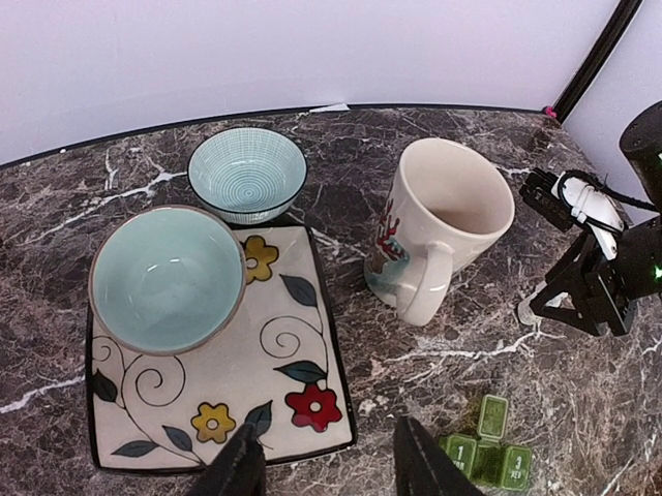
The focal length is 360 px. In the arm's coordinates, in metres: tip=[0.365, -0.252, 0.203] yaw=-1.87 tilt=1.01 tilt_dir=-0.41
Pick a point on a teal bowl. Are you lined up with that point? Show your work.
Teal bowl: pixel (167, 286)
Spot straight below the gripper: (288, 448)
Error right in the picture ≈ -0.104 m
Error up in the picture ≈ 0.117 m
Picture right, in the arm's axes = (cos(yaw), sin(yaw)) = (cos(-1.87), sin(-1.87)) = (-0.295, -0.956)
Picture up, in the arm's axes = (-sin(yaw), cos(yaw)) = (0.956, -0.295)
Move = error right × picture right + error up × picture up = -0.104 × (-0.295, -0.956) + 0.117 × (0.956, -0.295) = (0.143, 0.065) m
New position = tip + move = (0.365, -0.252) + (0.143, 0.065) = (0.508, -0.187) m
Distance to move = √(0.143² + 0.065²) = 0.157 m
Lined up (within 0.02 m)? 0.157 ≥ 0.02, so no
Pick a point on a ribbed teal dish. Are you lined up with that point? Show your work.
Ribbed teal dish: pixel (246, 173)
Spot straight below the gripper: (288, 448)
Error right in the picture ≈ -0.054 m
Error up in the picture ≈ 0.253 m
Picture right, in the arm's axes = (cos(yaw), sin(yaw)) = (cos(-1.87), sin(-1.87)) = (-0.295, -0.956)
Picture up, in the arm's axes = (-sin(yaw), cos(yaw)) = (0.956, -0.295)
Move = error right × picture right + error up × picture up = -0.054 × (-0.295, -0.956) + 0.253 × (0.956, -0.295) = (0.258, -0.023) m
New position = tip + move = (0.365, -0.252) + (0.258, -0.023) = (0.623, -0.275) m
Distance to move = √(0.258² + (-0.023)²) = 0.259 m
Lined up (within 0.02 m)? 0.259 ≥ 0.02, so no
